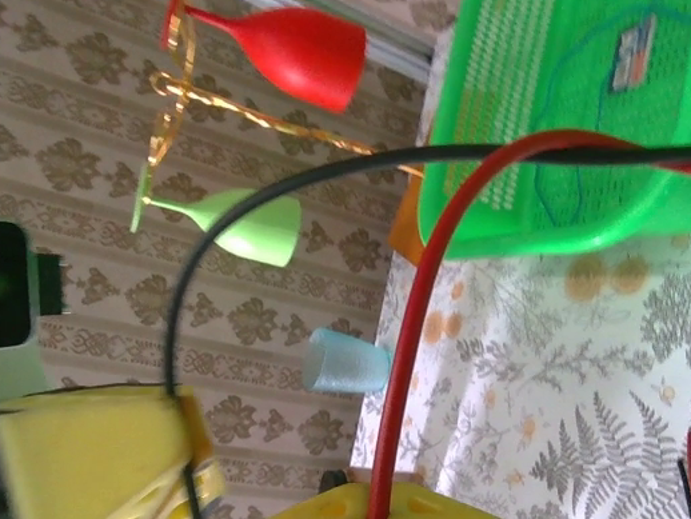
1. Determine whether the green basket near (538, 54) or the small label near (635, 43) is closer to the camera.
Looks like the small label.
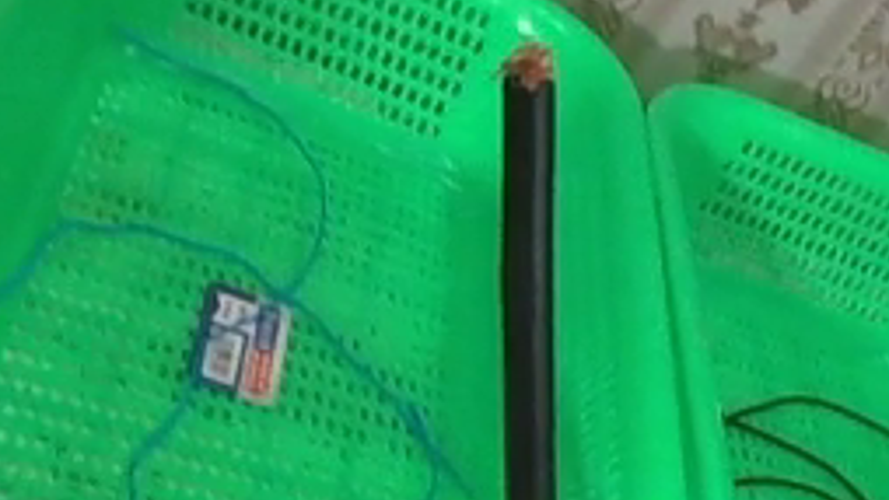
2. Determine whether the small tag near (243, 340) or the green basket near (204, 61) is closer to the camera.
Looks like the small tag.
